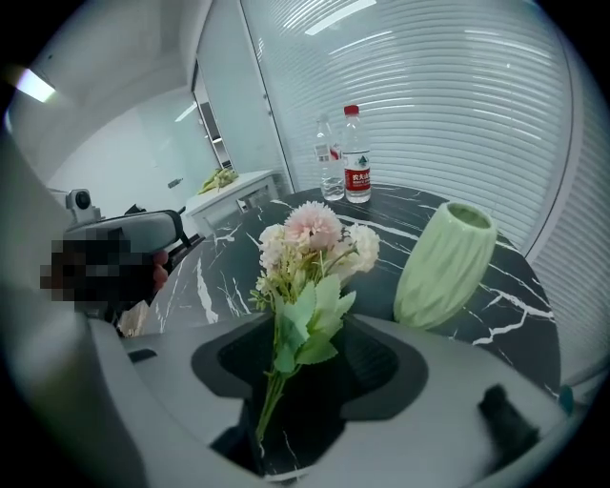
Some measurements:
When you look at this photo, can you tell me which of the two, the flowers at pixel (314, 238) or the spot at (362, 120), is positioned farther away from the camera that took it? The spot at (362, 120)
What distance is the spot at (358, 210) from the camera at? 0.333 metres
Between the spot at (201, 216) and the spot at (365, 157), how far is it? 0.814 metres
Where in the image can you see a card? I can't see the card here.
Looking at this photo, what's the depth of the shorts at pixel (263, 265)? I can't see the shorts here.
